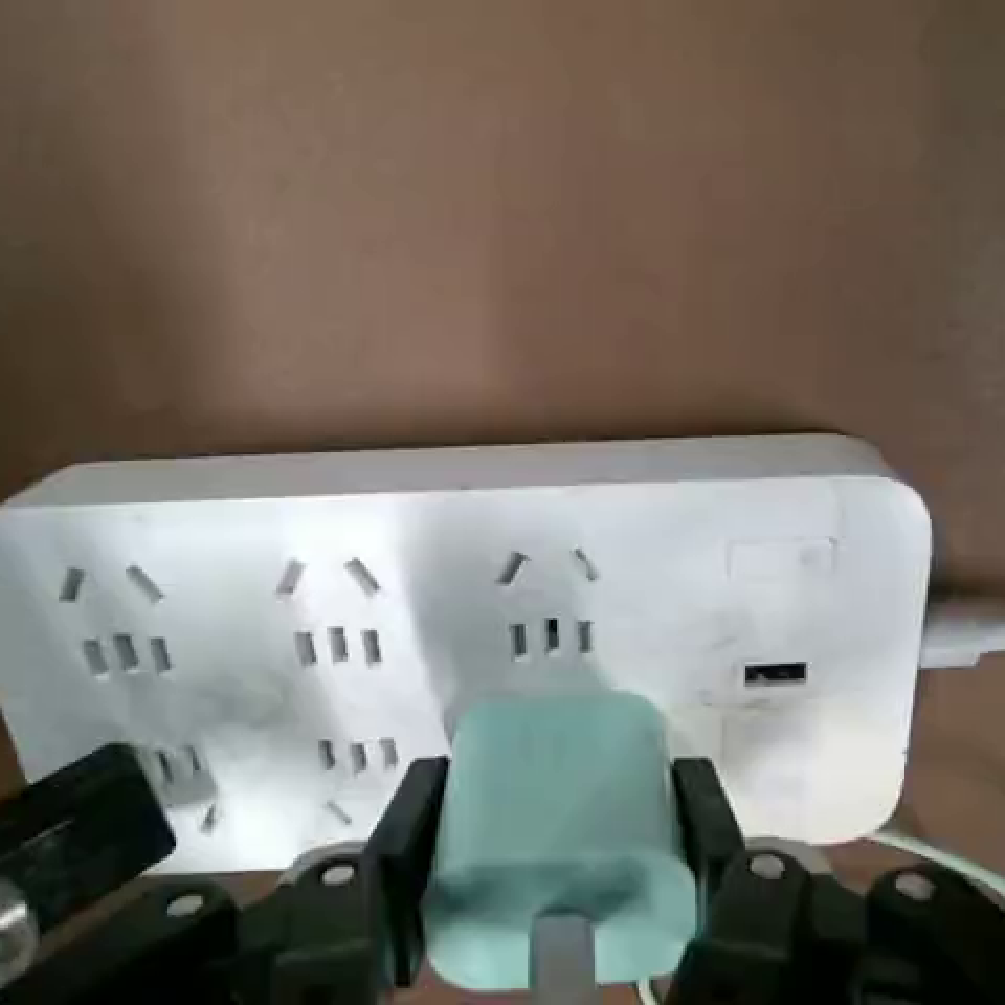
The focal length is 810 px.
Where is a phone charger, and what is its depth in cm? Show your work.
Position in the image: (560, 807)
Opposite edges: (435, 846), (678, 837)
Span in the image = √((678 − 435)² + (846 − 837)²) = 243 px
Real span ≈ 3.8 cm
Depth = focal length × real span ÷ span in the image = 810 × 3.8 ÷ 243 = 12.7 cm
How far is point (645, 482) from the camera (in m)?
0.15
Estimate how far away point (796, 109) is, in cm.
15.0
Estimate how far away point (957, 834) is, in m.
0.21
